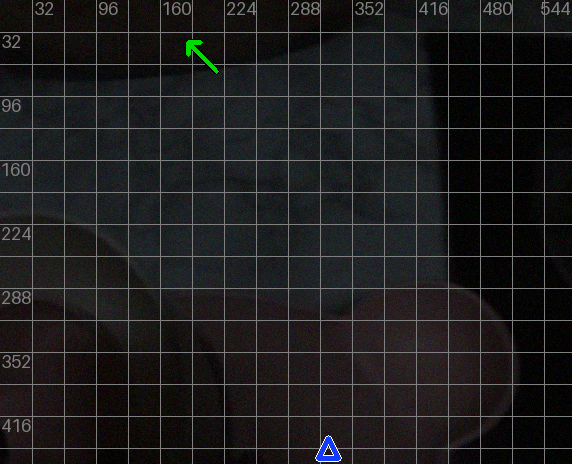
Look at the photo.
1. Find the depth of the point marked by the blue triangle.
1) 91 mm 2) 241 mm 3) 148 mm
2
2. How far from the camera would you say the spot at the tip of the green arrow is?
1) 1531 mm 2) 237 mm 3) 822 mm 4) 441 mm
4
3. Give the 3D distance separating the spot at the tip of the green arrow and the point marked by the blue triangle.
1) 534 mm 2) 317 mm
2
